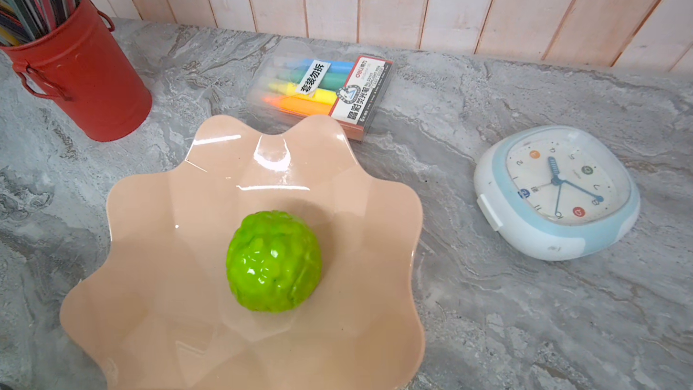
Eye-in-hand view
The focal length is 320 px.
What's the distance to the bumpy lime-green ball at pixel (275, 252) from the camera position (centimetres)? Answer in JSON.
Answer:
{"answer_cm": 21.0}
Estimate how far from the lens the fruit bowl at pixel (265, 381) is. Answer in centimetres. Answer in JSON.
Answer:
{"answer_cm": 23.2}
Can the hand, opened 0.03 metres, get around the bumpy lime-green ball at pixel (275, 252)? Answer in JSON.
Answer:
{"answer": false}
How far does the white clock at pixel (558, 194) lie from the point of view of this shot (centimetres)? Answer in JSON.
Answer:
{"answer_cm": 23.3}
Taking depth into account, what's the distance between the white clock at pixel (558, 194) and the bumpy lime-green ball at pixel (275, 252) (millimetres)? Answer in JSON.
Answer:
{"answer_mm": 210}
